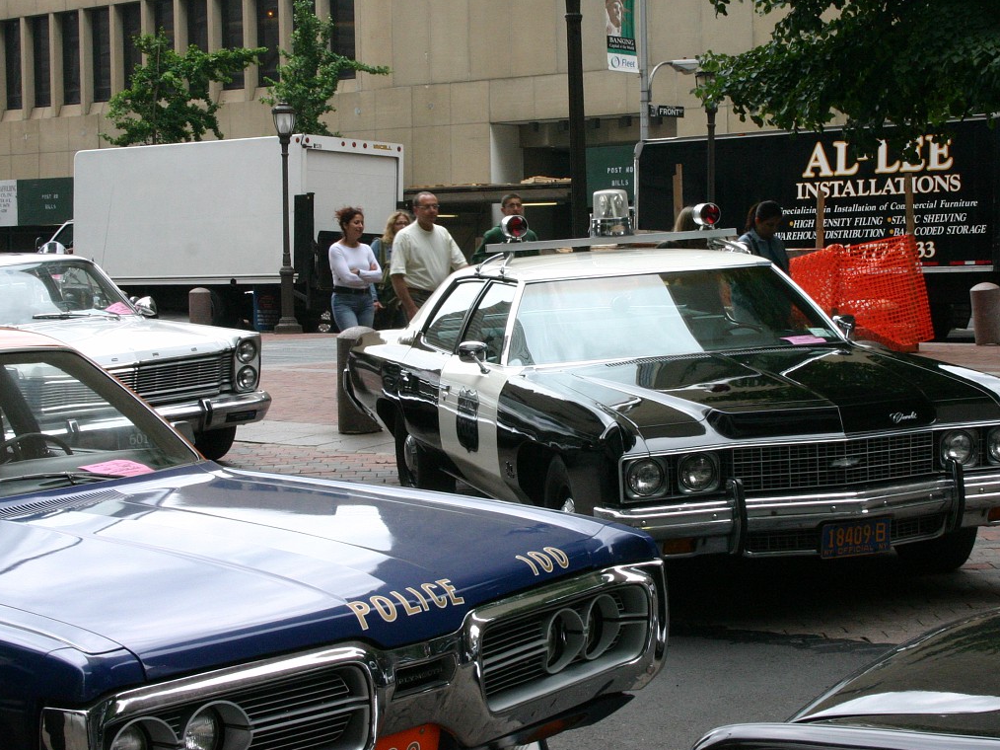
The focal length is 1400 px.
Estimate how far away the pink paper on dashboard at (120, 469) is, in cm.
400.4
